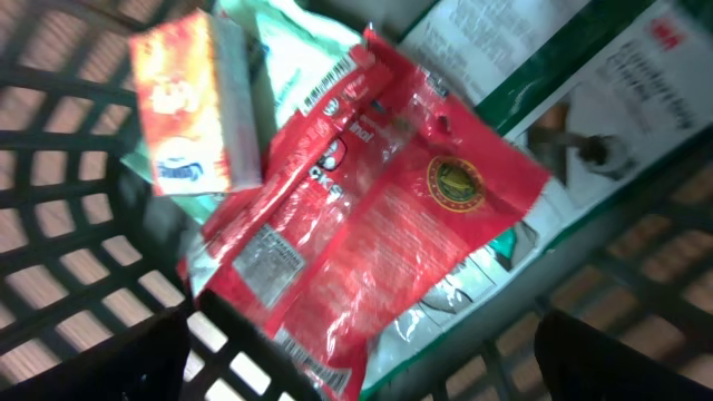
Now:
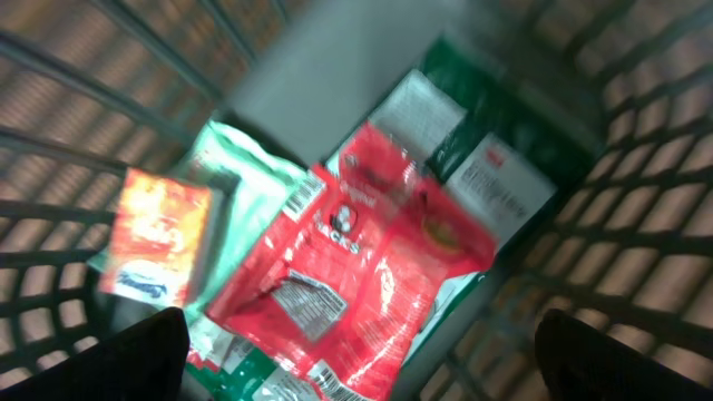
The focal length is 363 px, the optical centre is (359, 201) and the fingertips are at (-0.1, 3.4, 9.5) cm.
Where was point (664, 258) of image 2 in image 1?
out of view
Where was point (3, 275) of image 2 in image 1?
[4, 159]
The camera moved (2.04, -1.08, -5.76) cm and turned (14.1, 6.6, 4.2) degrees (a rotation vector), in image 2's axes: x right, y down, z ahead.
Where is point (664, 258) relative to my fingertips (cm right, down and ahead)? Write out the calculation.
Same point in image 1: out of view, so can't triangulate
Estimated depth: about 14.4 cm
Right of the camera: about 12.3 cm
Down from the camera: about 2.3 cm
Offset = (right, down, depth) - fingertips = (12.3, 2.3, 14.4) - (-0.1, 3.4, 9.5) = (12.4, -1.1, 4.9) cm
If I closed now, would that point be between the fingertips? no
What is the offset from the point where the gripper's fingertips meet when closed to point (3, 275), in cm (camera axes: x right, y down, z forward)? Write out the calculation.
Same point in image 1: (4, 159)
Lens distortion: small
Corrected for the turn = (4, 159) rotated by (-14.1, -6.6, -4.2) degrees = (-93, 281)
Parallax in x = -93 - 3 = -96 px
Pixels from centre = -93 - 359 = -452 px
Depth = (focal length * move right - pixels from centre * move ahead) / parallax = (363 * 2.04 - (-452) * (-5.76)) / (-96) = (740.52 - 2603.52) / (-96) = -1863 / (-96) = 19.4 cm
Right of the camera: about -19.2 cm
Down from the camera: about 4.0 cm
Offset = (right, down, depth) - fingertips = (-19.2, 4.0, 19.4) - (-0.1, 3.4, 9.5) = (-19.1, 0.6, 9.9) cm
If I closed now, would that point be between the fingertips? no
